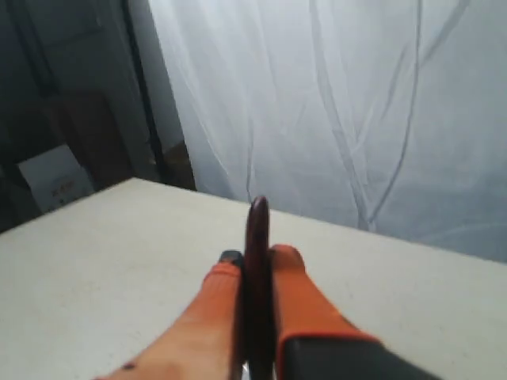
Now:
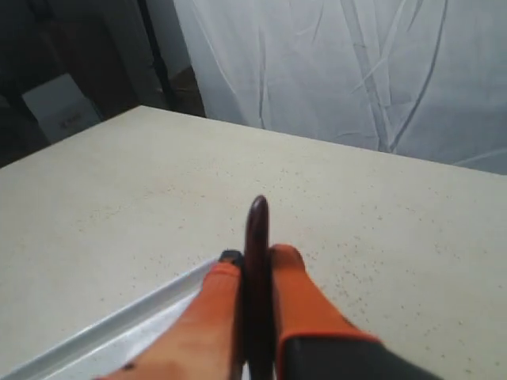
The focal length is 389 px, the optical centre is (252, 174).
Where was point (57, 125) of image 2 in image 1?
[50, 193]
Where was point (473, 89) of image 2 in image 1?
[440, 176]
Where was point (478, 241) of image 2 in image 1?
[447, 324]
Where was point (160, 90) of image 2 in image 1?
[154, 162]
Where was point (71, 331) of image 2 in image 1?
out of view
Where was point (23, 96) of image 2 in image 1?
[19, 164]
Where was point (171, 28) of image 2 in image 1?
[168, 108]
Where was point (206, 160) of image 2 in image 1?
[195, 235]
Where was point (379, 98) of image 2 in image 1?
[357, 179]
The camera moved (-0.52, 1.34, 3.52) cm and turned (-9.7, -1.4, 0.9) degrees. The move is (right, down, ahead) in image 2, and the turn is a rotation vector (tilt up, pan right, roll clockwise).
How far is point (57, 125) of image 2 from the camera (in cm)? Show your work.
Same point in image 1: (50, 193)
Lens distortion: small
With the camera's turn undone = (50, 193) rotated by (9.7, 1.4, -0.9) degrees = (61, 130)
Shift in y = 130 - 125 = 5 px, too small to triangulate
Depth by eye ≈ 152.0 cm
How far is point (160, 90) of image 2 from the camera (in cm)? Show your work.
Same point in image 1: (154, 162)
Lens distortion: small
With the camera's turn undone = (154, 162) rotated by (9.7, 1.4, -0.9) degrees = (162, 97)
Shift in y = 97 - 90 = 7 px, too small to triangulate
Depth by eye ≈ 105.5 cm
